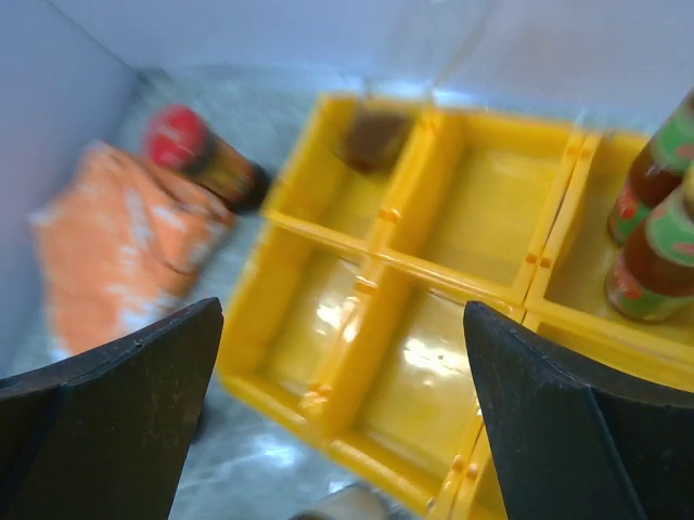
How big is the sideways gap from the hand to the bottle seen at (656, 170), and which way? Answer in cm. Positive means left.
-18.4
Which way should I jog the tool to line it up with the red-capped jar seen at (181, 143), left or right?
left
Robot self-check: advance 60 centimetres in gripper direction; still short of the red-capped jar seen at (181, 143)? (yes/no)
No.
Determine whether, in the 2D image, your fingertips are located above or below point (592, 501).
Above.
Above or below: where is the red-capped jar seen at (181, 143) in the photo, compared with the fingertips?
Above.
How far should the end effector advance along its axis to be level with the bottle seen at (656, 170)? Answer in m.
0.121
